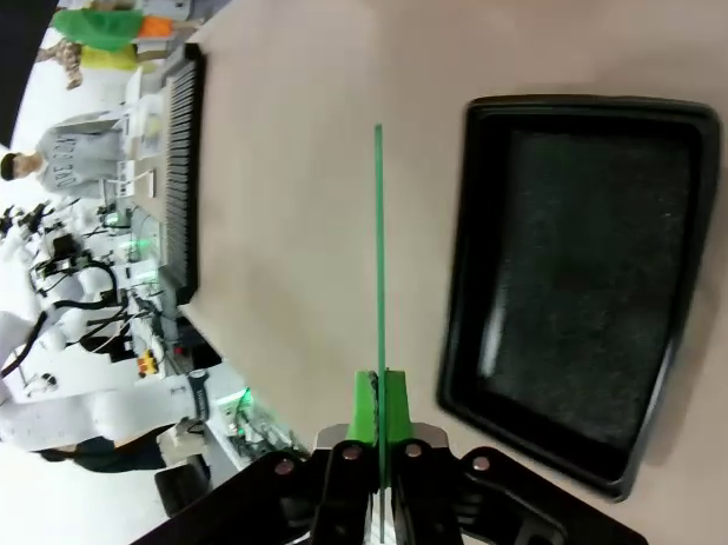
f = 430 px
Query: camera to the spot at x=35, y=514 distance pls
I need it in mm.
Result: 2190 mm
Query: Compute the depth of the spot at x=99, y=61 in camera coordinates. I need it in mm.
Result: 3342 mm
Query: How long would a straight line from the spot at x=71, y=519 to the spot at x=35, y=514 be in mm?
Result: 342 mm
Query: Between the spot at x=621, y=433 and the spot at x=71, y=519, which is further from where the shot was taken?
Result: the spot at x=71, y=519
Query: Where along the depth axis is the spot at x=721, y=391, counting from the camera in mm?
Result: 145 mm
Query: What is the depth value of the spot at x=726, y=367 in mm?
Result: 143 mm
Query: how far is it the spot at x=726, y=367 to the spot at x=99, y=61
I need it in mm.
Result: 4823 mm
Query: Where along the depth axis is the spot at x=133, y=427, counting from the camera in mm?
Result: 810 mm
